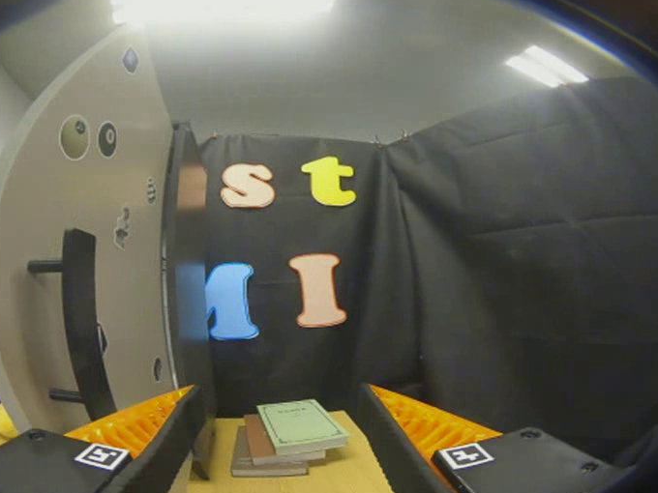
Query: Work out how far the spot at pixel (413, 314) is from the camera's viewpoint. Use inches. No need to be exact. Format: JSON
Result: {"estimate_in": 38}
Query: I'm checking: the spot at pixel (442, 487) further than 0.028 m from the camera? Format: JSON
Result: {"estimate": true}
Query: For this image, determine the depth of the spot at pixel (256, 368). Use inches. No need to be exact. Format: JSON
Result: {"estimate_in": 35}
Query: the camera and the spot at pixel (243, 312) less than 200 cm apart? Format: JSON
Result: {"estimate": true}
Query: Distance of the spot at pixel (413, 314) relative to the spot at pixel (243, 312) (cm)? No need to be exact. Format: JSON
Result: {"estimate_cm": 53}
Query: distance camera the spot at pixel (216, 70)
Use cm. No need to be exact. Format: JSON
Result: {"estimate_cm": 118}
